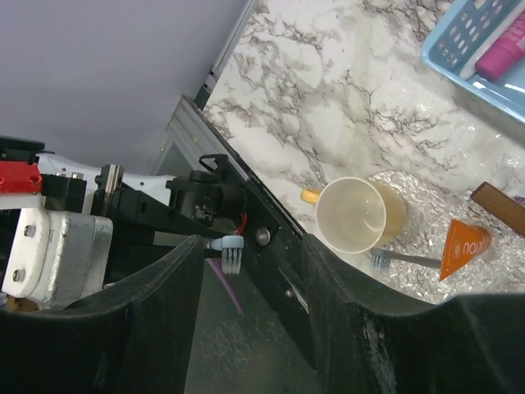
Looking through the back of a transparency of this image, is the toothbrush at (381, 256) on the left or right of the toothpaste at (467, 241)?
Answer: right
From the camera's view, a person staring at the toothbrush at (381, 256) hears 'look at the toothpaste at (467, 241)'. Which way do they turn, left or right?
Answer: right
